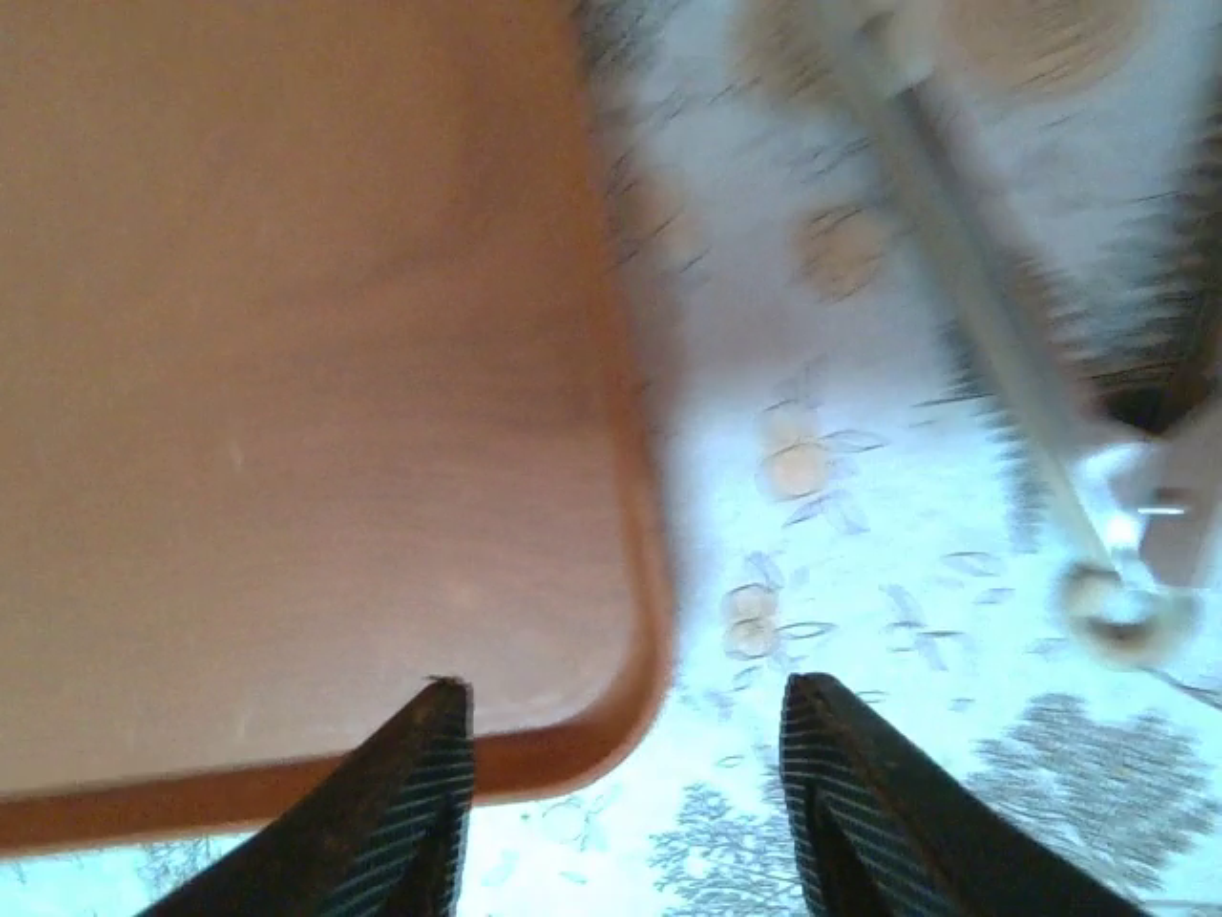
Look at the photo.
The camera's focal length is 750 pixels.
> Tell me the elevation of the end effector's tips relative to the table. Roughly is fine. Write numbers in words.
sixty-two millimetres
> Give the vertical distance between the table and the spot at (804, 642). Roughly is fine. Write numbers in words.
zero millimetres
